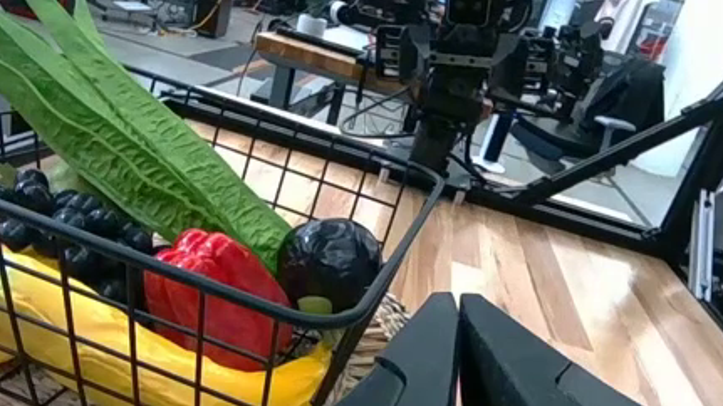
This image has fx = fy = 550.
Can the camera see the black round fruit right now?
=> Yep
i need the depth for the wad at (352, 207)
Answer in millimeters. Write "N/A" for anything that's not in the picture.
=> N/A
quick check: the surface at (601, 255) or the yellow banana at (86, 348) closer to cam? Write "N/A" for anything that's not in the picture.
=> yellow banana at (86, 348)
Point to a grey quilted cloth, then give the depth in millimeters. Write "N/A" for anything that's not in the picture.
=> N/A
